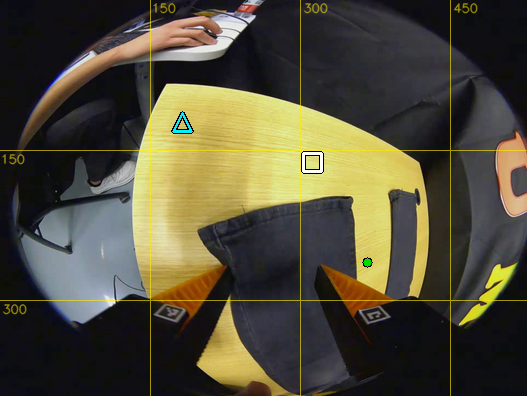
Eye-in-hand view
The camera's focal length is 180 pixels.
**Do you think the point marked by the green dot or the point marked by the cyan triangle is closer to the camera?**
Pretty sure it's the point marked by the cyan triangle.

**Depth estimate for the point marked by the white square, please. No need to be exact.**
Close to 0.21 m.

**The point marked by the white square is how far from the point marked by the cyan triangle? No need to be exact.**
Roughly 0.16 m.

